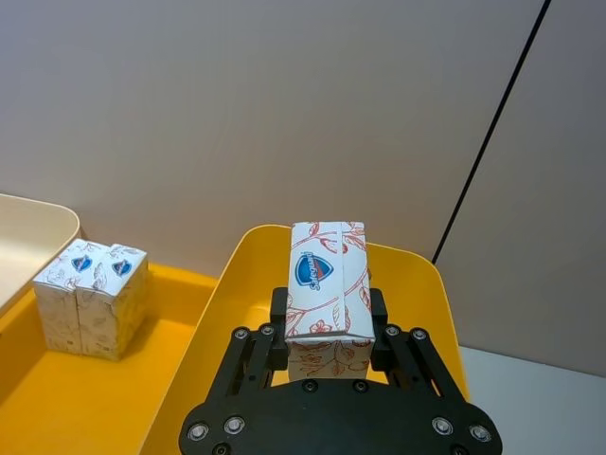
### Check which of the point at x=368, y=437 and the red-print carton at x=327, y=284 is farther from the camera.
The red-print carton at x=327, y=284.

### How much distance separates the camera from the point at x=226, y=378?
13.1 cm.

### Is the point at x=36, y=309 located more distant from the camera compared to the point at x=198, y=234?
Nope.

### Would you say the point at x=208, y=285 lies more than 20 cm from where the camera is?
Yep.

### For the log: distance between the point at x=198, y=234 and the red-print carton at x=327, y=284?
29.8 cm.

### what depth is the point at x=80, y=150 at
38.4 cm.

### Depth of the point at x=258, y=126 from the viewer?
33.7 cm.

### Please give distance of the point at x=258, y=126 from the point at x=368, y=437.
28.4 cm.

